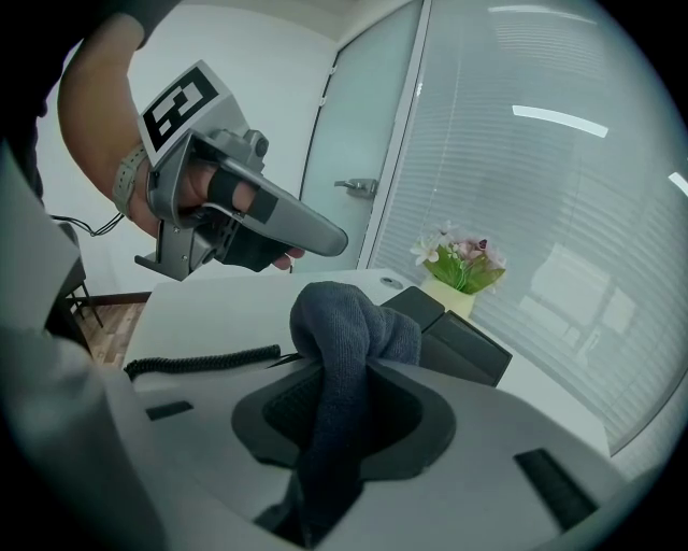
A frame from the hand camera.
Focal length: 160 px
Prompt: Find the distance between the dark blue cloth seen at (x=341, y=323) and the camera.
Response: around 103 mm

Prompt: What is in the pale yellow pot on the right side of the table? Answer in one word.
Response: Flowers

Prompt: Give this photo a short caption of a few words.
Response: Gripper holding dark cloth over white table

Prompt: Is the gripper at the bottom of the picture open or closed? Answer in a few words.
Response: Closed on some fabric

